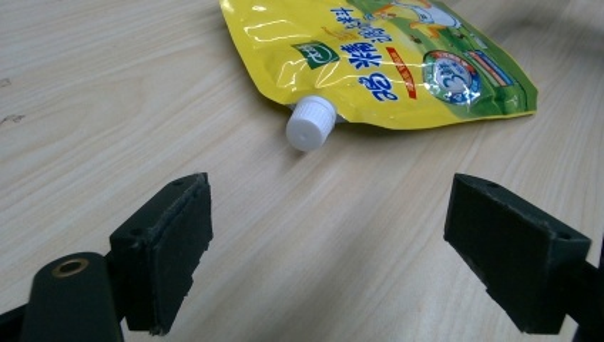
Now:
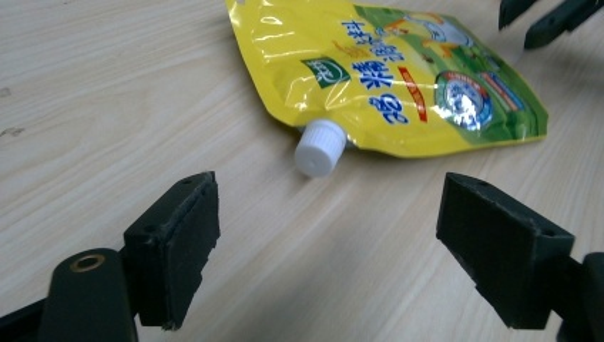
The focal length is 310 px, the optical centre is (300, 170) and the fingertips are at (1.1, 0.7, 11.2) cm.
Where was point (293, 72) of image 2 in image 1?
[284, 56]
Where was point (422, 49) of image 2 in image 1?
[410, 30]
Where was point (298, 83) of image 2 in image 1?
[289, 65]
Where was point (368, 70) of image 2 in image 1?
[356, 51]
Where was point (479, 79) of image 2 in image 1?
[467, 57]
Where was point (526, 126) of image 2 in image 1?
[515, 101]
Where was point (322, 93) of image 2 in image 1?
[312, 73]
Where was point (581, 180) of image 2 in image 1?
[573, 152]
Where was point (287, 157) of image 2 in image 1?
[280, 136]
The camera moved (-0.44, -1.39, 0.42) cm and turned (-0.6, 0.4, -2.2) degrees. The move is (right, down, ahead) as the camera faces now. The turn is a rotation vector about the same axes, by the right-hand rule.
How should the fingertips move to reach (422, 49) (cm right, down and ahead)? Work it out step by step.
Match in image 1: (410, 30)
Lens distortion: small
Corrected for the turn = (410, 30) rotated by (0.6, -0.4, 2.2) degrees = (413, 31)
Parallax in y = 31 - 49 = -18 px
Pixels from centre = 31 - 170 = -139 px
Depth = (focal length * move down - pixels from centre * move ahead) / parallax = (310 * (-1.39) - (-139) * 0.42) / (-18) = (-430.9 - (-58.38)) / (-18) = -372.52 / (-18) = 20.7 cm
Right of the camera = (x - centre x) * depth / focal length = (422 - 300) * 20.7 / 310 = 8.1 cm
Down from the camera = (y - centre y) * depth / focal length = (49 - 170) * 20.7 / 310 = -8.1 cm
Offset = (right, down, depth) - fingertips = (8.1, -8.1, 20.7) - (1.1, 0.7, 11.2) = (7.0, -8.8, 9.5) cm
Is that point where the fingertips would close? no
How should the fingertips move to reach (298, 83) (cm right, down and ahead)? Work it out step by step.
Match in image 1: (289, 65)
Lens distortion: small
Corrected for the turn = (289, 65) rotated by (0.6, -0.4, 2.2) degrees = (291, 61)
Parallax in y = 61 - 83 = -22 px
Pixels from centre = 61 - 170 = -109 px
Depth = (focal length * move down - pixels from centre * move ahead) / parallax = (310 * (-1.39) - (-109) * 0.42) / (-22) = (-430.9 - (-45.78)) / (-22) = -385.12 / (-22) = 17.5 cm
Right of the camera = (x - centre x) * depth / focal length = (298 - 300) * 17.5 / 310 = -0.1 cm
Down from the camera = (y - centre y) * depth / focal length = (83 - 170) * 17.5 / 310 = -4.9 cm
Offset = (right, down, depth) - fingertips = (-0.1, -4.9, 17.5) - (1.1, 0.7, 11.2) = (-1.2, -5.6, 6.3) cm
Is that point where the fingertips would close? no
